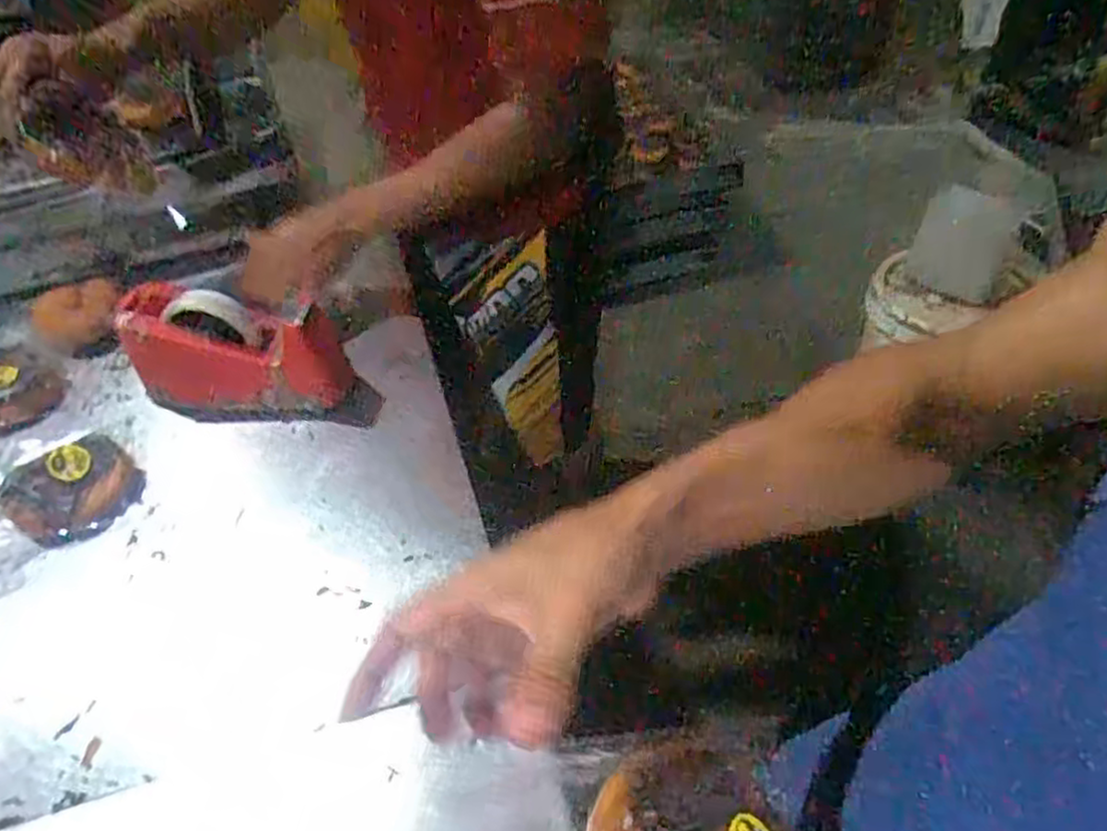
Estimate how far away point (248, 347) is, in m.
0.680
